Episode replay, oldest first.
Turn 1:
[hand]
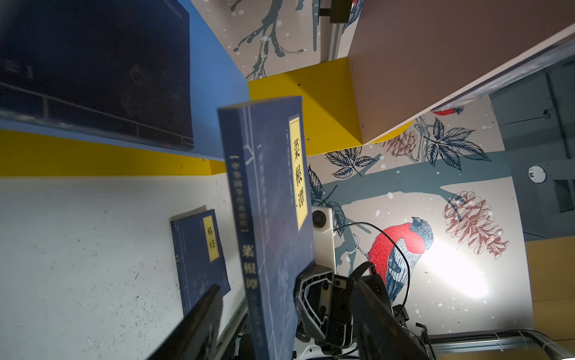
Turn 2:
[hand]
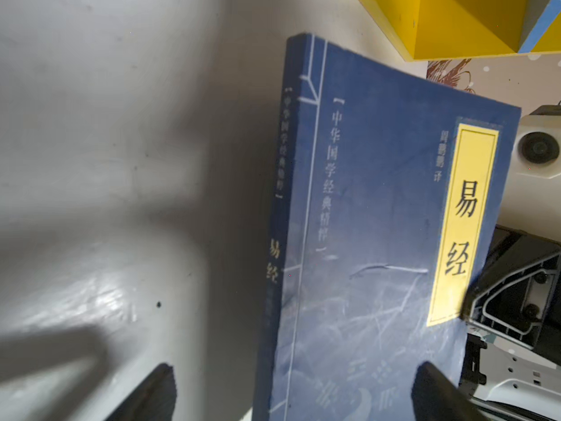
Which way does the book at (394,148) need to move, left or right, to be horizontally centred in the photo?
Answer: left
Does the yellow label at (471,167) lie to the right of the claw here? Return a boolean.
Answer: True
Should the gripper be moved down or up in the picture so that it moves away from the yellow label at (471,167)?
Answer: down
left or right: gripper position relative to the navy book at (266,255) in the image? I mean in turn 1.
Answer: right
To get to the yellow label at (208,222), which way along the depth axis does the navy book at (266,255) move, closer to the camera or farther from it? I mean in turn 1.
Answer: farther
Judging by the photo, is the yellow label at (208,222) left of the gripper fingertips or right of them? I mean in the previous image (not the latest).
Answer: left
